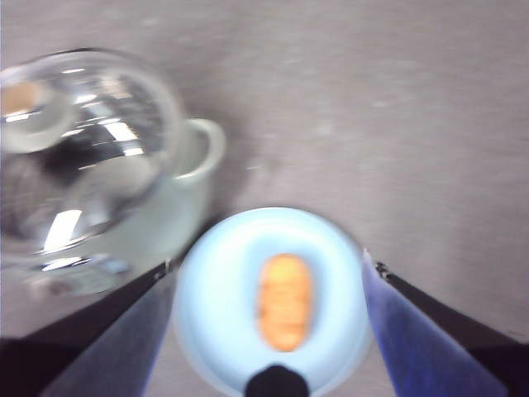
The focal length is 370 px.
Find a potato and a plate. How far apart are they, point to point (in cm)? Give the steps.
Potato: pixel (285, 300), depth ~ 34.7 cm
Plate: pixel (216, 307), depth ~ 40.2 cm
Offset across the image ~ 7.6 cm
Depth offset = 40.2 - 34.7 = 5.5 cm
Straight-line distance = sqrt(offset across the image**2 + depth offset**2) = sqrt(7.6**2 + 5.5**2) = 9.4 cm
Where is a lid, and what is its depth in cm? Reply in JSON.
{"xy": [75, 158], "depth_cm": 46.8}
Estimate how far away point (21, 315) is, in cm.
41.7
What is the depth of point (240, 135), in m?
0.512
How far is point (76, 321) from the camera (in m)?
0.085
